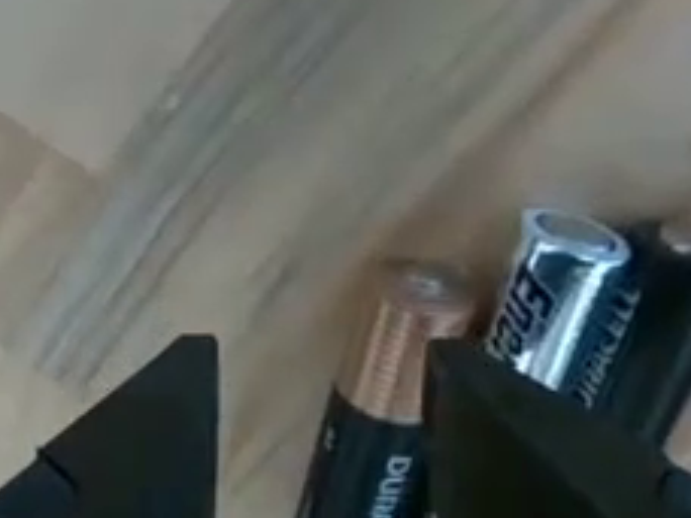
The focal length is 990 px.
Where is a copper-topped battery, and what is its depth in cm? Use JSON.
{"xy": [422, 298], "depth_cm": 12.1}
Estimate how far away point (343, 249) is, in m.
0.127
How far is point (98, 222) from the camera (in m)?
0.126
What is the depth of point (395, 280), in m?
0.124
